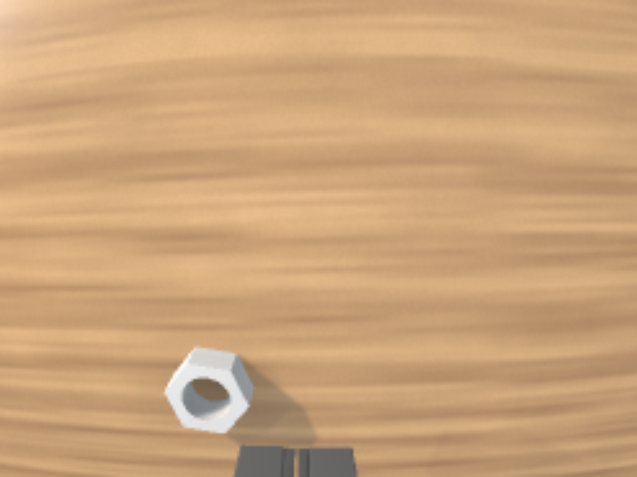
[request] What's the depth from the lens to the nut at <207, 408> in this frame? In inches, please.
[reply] 5.9 inches
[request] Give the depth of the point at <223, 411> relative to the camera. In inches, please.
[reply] 5.8 inches
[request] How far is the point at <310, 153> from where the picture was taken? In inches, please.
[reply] 5.3 inches
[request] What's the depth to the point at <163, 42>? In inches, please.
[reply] 5.1 inches
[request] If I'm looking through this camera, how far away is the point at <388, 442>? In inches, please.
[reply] 6.1 inches
